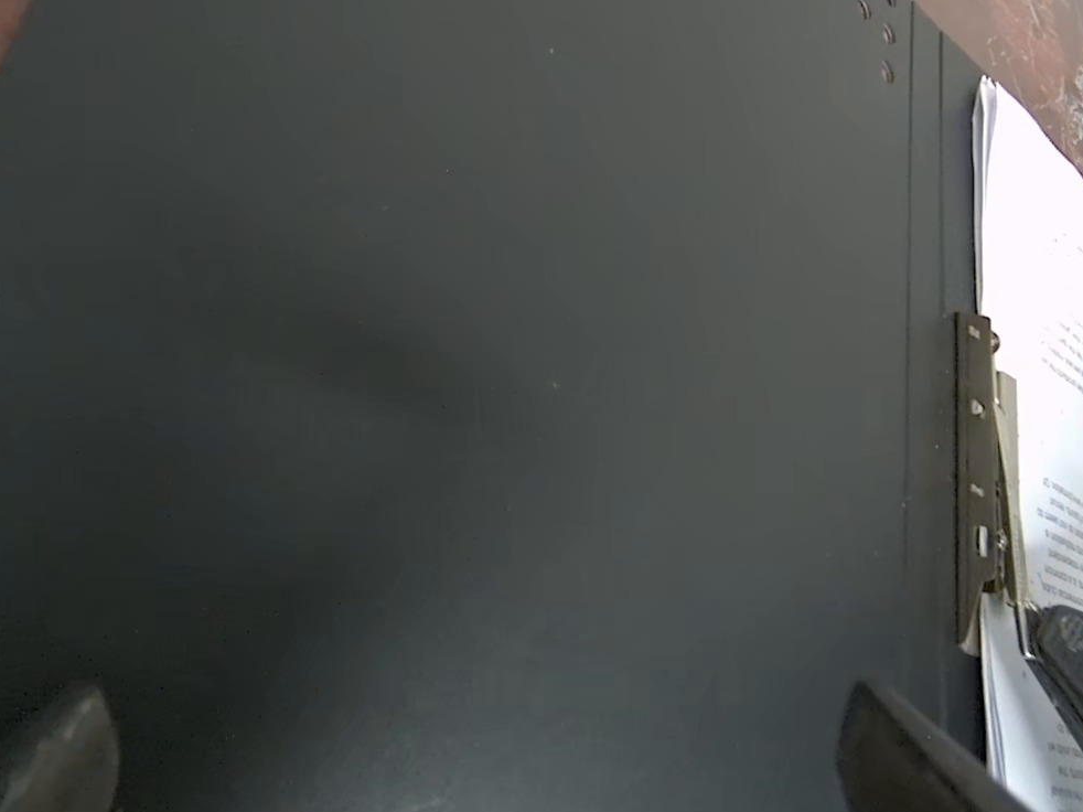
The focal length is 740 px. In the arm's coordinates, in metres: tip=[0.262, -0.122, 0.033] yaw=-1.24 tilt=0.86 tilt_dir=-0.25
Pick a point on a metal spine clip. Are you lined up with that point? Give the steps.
Metal spine clip: at (978, 482)
Spot straight below the gripper: (367, 684)
Gap right in the image ≈ 0.200 m
Gap up in the image ≈ 0.029 m
Image right, in the arm's axes = (cos(yaw), sin(yaw)) = (cos(-1.24), sin(-1.24)) = (0.325, -0.946)
Image up, in the arm's axes = (-sin(yaw), cos(yaw)) = (0.946, 0.325)
Move = gap right × image right + gap up × image up = 0.200 × (0.325, -0.946) + 0.029 × (0.946, 0.325) = (0.092, -0.180) m
Goal = tip + move = (0.262, -0.122) + (0.092, -0.180) = (0.354, -0.302) m
Length of the move = √(0.092² + (-0.180)²) = 0.202 m
Lined up (within 0.02 m)? 0.202 ≥ 0.02, so no
